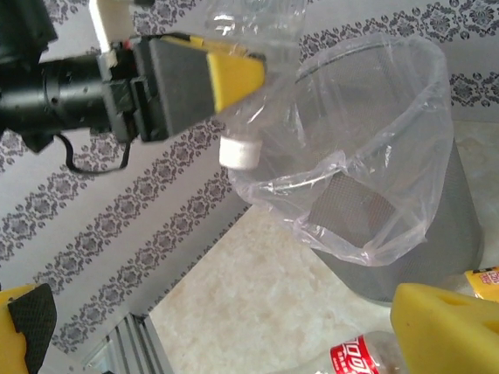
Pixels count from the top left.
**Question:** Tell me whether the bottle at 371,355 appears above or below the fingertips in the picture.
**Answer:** Below

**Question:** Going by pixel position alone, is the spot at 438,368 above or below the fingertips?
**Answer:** Below

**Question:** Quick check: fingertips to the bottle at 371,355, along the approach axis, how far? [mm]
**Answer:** 190 millimetres

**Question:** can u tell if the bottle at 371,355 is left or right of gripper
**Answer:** Right

